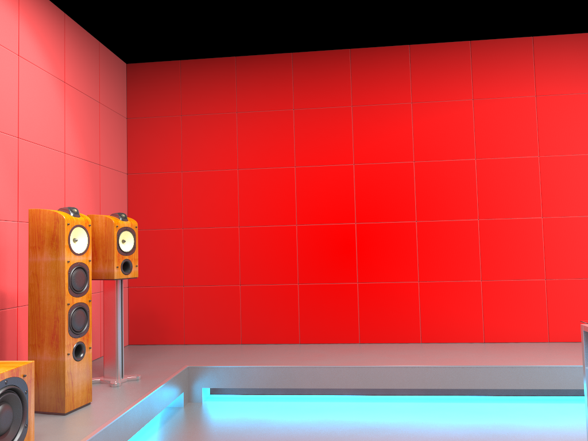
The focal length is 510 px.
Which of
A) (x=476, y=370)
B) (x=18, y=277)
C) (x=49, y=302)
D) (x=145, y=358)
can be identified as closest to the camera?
(x=49, y=302)

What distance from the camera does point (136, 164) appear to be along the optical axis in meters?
4.51

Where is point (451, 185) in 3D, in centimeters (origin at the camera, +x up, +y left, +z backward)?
(29, -130, -421)

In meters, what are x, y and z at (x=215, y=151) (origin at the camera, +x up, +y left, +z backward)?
(0.60, 0.68, -4.44)

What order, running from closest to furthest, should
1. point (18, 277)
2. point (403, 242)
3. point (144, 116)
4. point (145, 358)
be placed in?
1. point (18, 277)
2. point (145, 358)
3. point (403, 242)
4. point (144, 116)

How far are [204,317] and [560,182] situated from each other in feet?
10.3

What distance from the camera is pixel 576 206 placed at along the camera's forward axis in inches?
161

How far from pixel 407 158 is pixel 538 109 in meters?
1.13

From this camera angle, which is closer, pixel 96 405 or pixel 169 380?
pixel 96 405

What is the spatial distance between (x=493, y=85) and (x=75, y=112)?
3294 mm

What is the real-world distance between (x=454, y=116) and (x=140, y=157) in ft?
8.94

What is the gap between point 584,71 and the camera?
13.6ft

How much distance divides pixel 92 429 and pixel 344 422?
145 cm

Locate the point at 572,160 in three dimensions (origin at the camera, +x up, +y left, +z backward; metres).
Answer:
(0.49, -2.25, -4.12)

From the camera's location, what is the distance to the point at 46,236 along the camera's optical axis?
2.61 meters

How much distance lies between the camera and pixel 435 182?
13.9 ft

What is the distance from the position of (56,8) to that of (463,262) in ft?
11.7

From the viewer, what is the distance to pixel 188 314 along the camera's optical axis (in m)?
4.39

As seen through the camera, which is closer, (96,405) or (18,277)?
(96,405)

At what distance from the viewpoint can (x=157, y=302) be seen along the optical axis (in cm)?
443

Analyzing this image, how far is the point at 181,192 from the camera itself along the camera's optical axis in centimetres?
446

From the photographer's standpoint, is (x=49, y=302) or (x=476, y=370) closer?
(x=49, y=302)

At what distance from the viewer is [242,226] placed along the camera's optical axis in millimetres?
4383
